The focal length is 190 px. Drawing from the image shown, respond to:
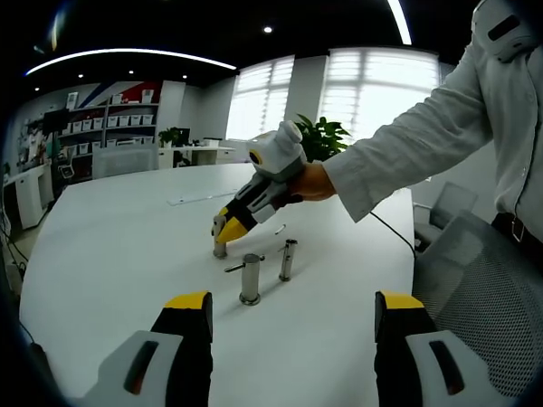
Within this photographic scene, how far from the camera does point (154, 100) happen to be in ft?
12.476

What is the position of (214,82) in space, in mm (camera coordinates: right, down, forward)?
(-1644, -3336, 4366)

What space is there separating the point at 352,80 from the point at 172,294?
9.914 ft

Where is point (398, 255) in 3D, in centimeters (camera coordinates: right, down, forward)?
(27.9, 11.5, 34.2)

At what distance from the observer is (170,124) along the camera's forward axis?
437.2cm

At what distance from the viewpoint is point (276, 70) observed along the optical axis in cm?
308.1

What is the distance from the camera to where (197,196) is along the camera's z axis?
569mm

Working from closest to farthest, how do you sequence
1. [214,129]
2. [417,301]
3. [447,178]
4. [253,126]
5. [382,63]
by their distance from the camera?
[417,301] < [447,178] < [382,63] < [253,126] < [214,129]

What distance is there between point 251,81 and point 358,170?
4241mm

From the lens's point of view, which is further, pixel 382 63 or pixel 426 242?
pixel 382 63

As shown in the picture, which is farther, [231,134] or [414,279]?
[231,134]

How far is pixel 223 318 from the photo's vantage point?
0.597 ft

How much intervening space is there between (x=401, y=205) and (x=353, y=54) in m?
2.677

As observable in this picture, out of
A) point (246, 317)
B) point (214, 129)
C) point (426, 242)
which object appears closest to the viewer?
point (246, 317)

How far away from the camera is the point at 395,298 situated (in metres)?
0.082

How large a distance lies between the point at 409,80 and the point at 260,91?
2.770 m

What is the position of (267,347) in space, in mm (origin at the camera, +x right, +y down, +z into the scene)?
(-8, 144, 152)

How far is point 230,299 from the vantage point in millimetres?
213

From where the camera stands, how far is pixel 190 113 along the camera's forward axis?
187.60 inches

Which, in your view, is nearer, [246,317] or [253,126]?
[246,317]

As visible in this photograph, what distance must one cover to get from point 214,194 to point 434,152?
0.591m

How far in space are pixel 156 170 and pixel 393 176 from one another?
1.090 meters

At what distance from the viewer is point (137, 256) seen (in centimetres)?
25.2
